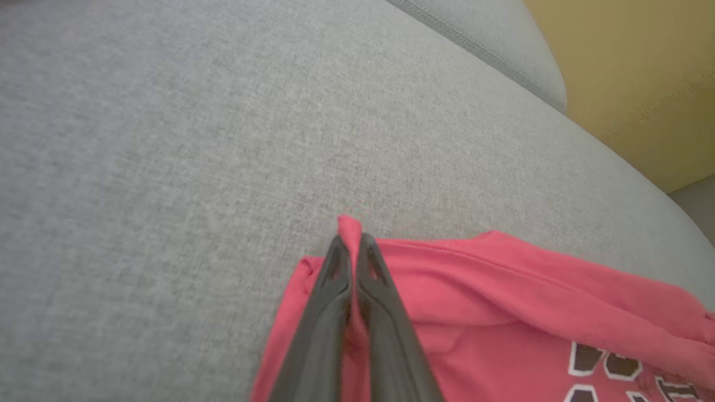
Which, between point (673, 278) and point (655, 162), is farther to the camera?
point (655, 162)

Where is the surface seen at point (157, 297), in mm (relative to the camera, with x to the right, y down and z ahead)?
(-57, 28, 78)

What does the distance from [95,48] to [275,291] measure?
0.114 metres

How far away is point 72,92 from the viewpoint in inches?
3.71

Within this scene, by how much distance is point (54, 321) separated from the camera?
6.6 cm

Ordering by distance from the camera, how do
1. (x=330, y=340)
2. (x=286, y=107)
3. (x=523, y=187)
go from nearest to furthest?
(x=330, y=340)
(x=286, y=107)
(x=523, y=187)

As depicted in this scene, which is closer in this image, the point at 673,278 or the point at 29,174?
the point at 29,174

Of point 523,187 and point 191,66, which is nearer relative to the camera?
point 191,66

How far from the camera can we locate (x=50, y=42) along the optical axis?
99 millimetres

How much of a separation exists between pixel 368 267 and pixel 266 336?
3.8 centimetres

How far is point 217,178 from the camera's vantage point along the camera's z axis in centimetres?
10.2

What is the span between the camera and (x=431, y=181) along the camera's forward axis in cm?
15.2

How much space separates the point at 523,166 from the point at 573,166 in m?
0.083

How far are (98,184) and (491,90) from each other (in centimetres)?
27.6

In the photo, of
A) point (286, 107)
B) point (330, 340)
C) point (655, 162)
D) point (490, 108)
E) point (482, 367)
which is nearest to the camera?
point (330, 340)

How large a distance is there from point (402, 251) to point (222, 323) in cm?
6.7

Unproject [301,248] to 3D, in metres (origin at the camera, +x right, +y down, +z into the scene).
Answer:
(-0.020, 0.017, 0.103)

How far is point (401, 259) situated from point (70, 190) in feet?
0.357

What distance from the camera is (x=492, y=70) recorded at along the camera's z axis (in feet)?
0.994

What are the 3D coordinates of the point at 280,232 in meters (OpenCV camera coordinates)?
(-0.028, 0.011, 0.103)

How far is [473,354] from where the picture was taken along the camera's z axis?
0.109 m

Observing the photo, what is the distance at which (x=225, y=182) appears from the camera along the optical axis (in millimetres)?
103

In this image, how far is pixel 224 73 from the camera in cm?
12.7
